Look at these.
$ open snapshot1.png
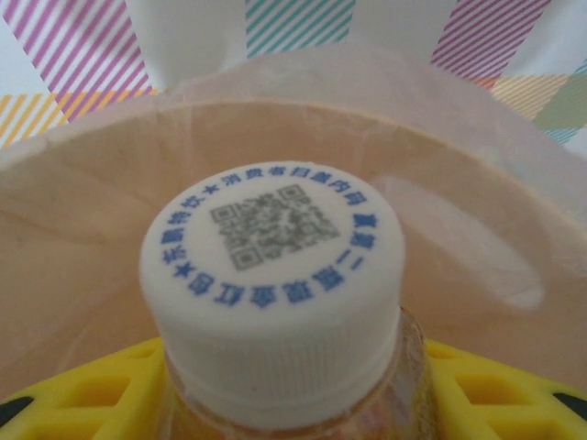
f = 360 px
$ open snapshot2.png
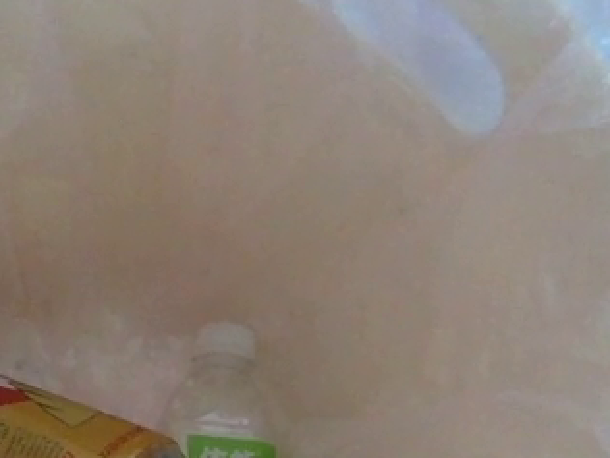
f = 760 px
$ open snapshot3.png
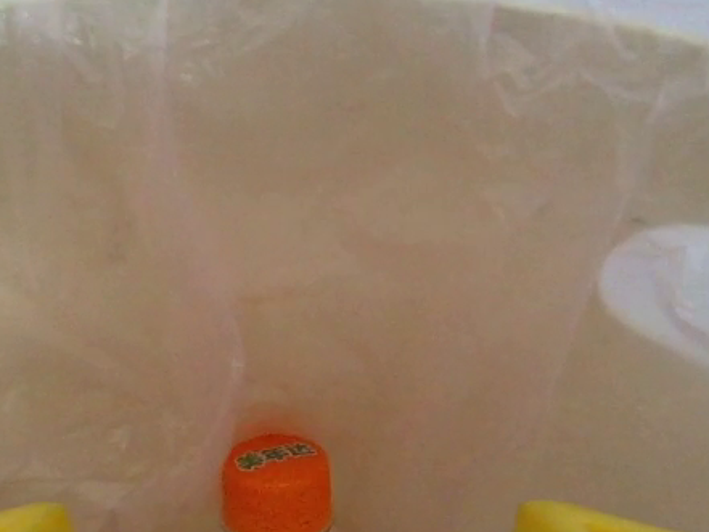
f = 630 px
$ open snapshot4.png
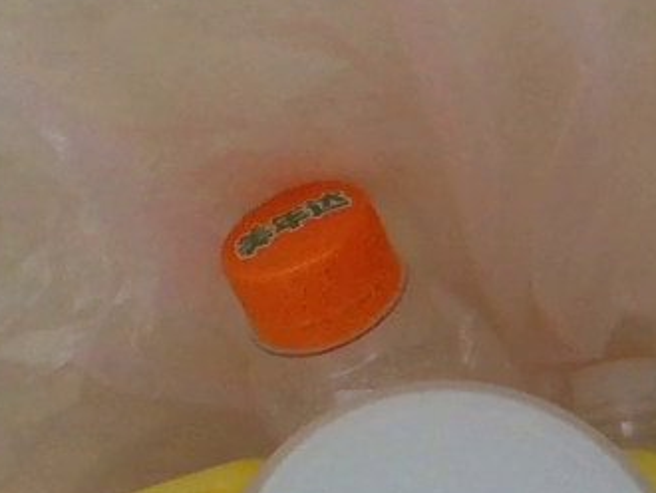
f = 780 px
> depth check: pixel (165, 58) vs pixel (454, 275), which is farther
pixel (454, 275)
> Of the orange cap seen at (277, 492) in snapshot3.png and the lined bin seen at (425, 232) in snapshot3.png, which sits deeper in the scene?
the orange cap
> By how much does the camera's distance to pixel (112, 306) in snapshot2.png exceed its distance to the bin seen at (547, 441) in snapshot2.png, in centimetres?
23.5 centimeters
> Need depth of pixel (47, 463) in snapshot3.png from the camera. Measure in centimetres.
13.8 centimeters
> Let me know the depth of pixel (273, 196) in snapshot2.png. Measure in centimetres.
31.1 centimeters
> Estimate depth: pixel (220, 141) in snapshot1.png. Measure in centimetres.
15.2 centimeters
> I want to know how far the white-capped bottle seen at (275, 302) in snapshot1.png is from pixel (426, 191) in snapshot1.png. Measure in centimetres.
12.3 centimeters
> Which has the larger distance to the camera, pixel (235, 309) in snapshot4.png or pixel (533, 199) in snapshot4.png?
pixel (235, 309) in snapshot4.png
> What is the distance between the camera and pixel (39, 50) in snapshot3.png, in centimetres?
7.8 centimeters
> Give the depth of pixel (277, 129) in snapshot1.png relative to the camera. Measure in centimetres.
15.0 centimeters
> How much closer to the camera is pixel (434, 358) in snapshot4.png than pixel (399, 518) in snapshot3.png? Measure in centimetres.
3.6 centimeters
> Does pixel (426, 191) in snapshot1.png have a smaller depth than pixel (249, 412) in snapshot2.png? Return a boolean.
true
